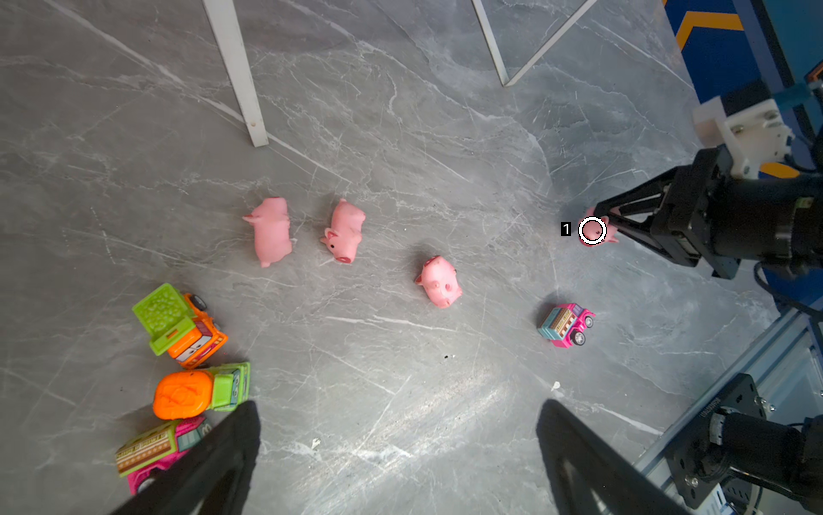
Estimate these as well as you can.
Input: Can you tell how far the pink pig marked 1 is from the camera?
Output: 315 mm
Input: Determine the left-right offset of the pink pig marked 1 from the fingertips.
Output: right by 213 mm
